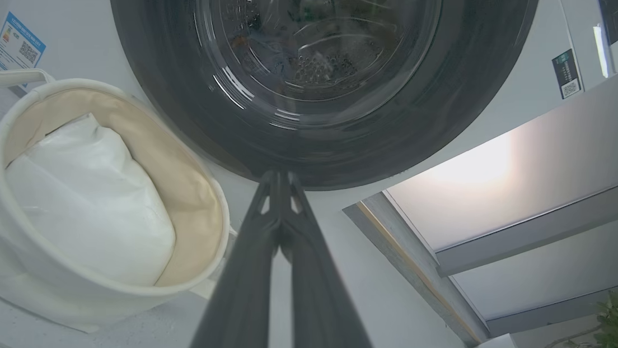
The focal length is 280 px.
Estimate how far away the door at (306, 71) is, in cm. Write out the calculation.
Actual span ≈ 49.2 cm
Opposite edges: (134, 71), (510, 71)
Span in the image = 510 - 134 = 376 px
Depth = focal length * actual span / span in the image = 280 * 49.2 / 376 = 36.6 cm
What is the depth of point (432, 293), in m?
1.747
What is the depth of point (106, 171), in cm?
44.0
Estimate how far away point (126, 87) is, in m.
0.446
